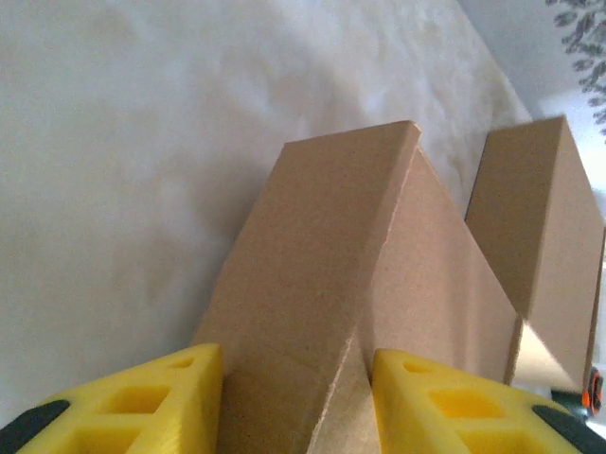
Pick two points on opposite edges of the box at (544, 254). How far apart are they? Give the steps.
Real size ≈ 20.6 cm
Endpoints: (508, 129), (582, 386)
Size in the image = √((582 − 508)² + (386 − 129)²) = 267 px
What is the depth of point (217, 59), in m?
0.138
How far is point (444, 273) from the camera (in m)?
0.121
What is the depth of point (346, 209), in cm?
9.8
